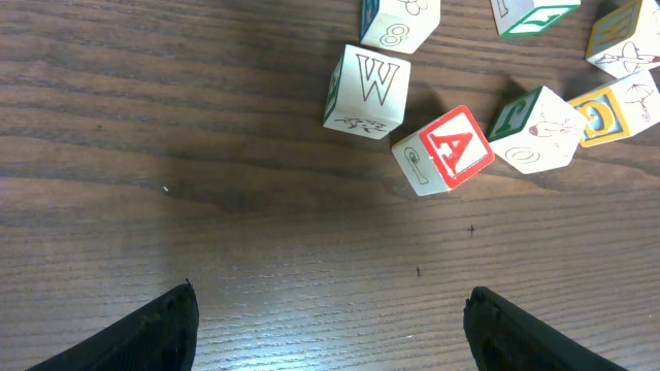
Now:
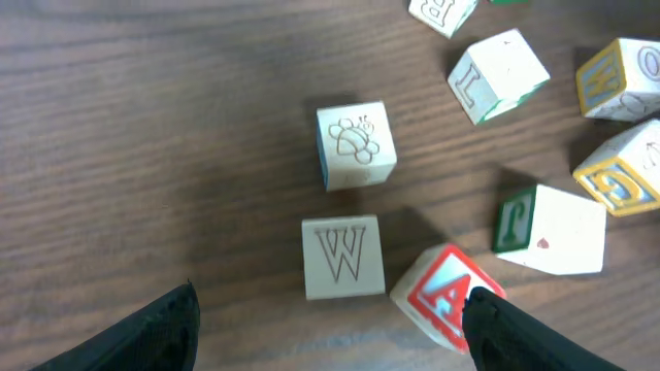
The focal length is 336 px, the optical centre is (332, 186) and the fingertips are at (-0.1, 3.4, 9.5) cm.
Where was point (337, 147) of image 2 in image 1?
out of view
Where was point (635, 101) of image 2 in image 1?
[633, 54]
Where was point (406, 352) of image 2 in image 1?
[392, 198]
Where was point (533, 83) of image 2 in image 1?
[567, 4]
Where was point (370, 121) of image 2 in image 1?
out of view
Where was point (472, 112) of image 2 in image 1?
[502, 22]
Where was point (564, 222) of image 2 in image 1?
[554, 120]
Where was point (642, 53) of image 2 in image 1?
[656, 13]
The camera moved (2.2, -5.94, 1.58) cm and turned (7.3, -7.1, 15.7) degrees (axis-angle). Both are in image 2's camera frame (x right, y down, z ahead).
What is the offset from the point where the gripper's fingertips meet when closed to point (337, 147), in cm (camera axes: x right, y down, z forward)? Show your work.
Match in image 1: out of view, so can't triangulate
Estimated depth ≈ 14.4 cm
Right of the camera = (x - centre x) · depth / focal length = (337 - 332) · 14.4 / 336 = 0.2 cm
Down from the camera = (y - centre y) · depth / focal length = (147 - 186) · 14.4 / 336 = -1.7 cm
Offset = (right, down, depth) - fingertips = (0.2, -1.7, 14.4) - (-0.1, 3.4, 9.5) = (0.3, -5.1, 4.9) cm
Between the fingers? no
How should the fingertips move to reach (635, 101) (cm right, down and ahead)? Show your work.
Match in image 1: (633, 54)
Lens distortion: small
Corrected for the turn = (633, 54) rotated by (-7.3, 7.1, -15.7) degrees = (649, 3)
Shift in y = 3 - 101 = -98 px
Pixels from centre = 3 - 186 = -183 px
Depth = (focal length · move down - pixels from centre · move ahead) / shift = (336 · (-5.94) - (-183) · 1.58) / (-98) = (-1995.84 - (-289.14)) / (-98) = -1706.7 / (-98) = 17.4 cm
Right of the camera ≈ 15.9 cm
Down from the camera ≈ -4.5 cm
Offset = (right, down, depth) - fingertips = (15.9, -4.5, 17.4) - (-0.1, 3.4, 9.5) = (16.0, -7.9, 7.9) cm
Between the fingers? no
